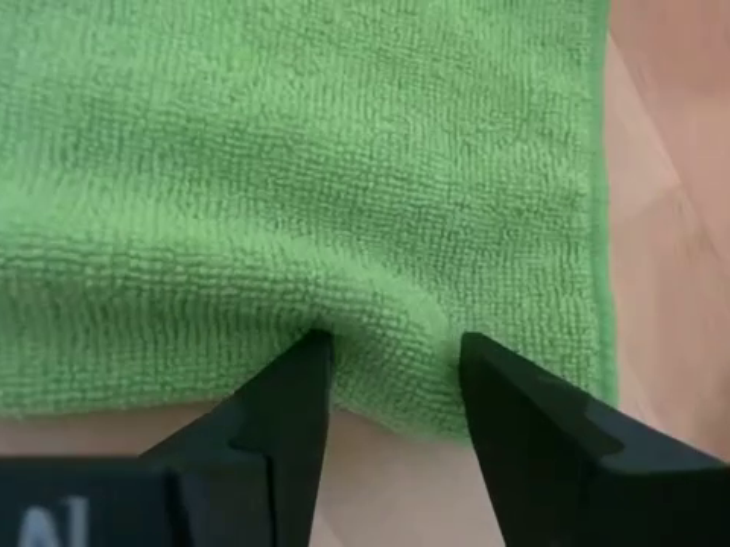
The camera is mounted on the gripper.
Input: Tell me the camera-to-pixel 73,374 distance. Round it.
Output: The camera is 4 inches from pixel 73,374.
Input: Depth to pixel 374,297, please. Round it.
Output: Pixel 374,297 sits about 4 inches away.
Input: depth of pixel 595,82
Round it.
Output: Pixel 595,82 sits about 5 inches away.
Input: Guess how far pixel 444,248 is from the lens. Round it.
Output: Pixel 444,248 sits about 5 inches away.
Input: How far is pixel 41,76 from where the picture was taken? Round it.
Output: Pixel 41,76 sits about 4 inches away.
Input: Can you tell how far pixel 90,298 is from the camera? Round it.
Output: 4 inches.
